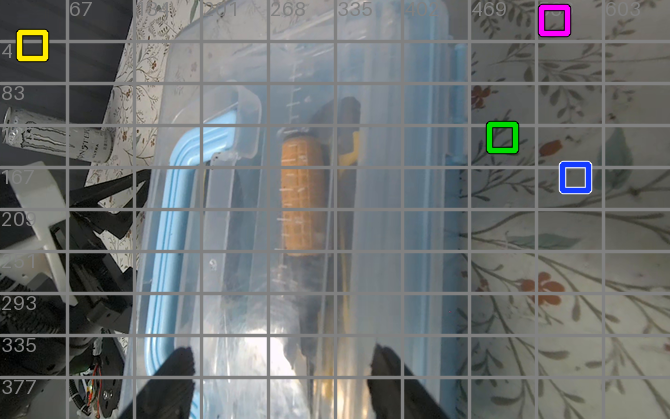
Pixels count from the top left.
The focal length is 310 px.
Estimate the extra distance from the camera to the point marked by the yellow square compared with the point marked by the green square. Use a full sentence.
The range offset of the point marked by the yellow square beyond the point marked by the green square is 25.7 centimeters.
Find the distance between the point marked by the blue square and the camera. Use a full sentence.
The distance between the camera and the point marked by the blue square comes out to 17.7 centimeters.
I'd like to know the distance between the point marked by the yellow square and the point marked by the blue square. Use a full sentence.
Between the point marked by the yellow square and the point marked by the blue square, the distance is 74.6 centimeters.
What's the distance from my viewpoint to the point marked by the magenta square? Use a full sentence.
The picture puts the point marked by the magenta square at a depth of 18.7 centimeters.
